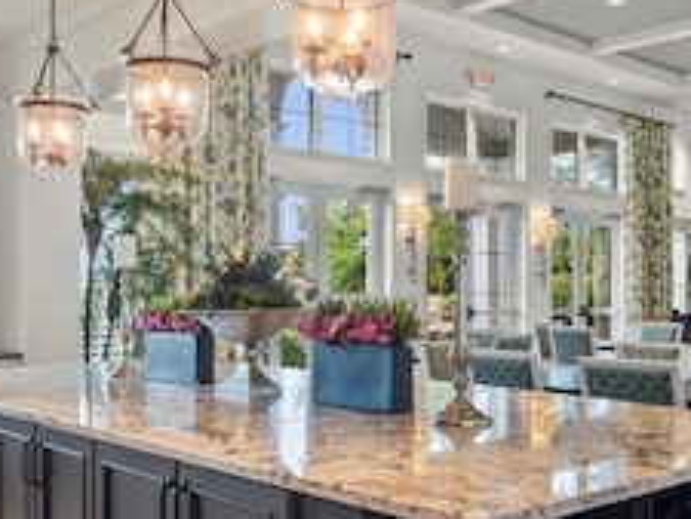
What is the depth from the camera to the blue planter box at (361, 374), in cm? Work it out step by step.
Edge pixels: (308, 374), (413, 379)
Actual span parallel to the image plane ≈ 31.8 cm
Apparent span = sqrt((413 - 308)^2 + (379 - 374)^2) = 105 px
Focal length ≈ 920 px
Depth = focal length * actual span / apparent span = 920 * 31.8 / 105 = 278.6 cm
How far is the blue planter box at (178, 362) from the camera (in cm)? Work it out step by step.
Edge pixels: (142, 358), (215, 358)
Actual span parallel to the image plane ≈ 29.0 cm
Apparent span = 215 - 142 = 73 px
Depth = focal length * actual span / apparent span = 920 * 29.0 / 73 = 365.5 cm
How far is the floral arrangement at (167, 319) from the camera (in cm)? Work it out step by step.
Edge pixels: (136, 327), (208, 327)
Actual span parallel to the image plane ≈ 28.7 cm
Apparent span = 208 - 136 = 72 px
Depth = focal length * actual span / apparent span = 920 * 28.7 / 72 = 366.7 cm
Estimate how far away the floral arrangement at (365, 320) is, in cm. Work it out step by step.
Edge pixels: (300, 318), (418, 322)
Actual span parallel to the image plane ≈ 36.2 cm
Apparent span = sqrt((418 - 300)^2 + (322 - 318)^2) = 118 px
Depth = focal length * actual span / apparent span = 920 * 36.2 / 118 = 282.2 cm
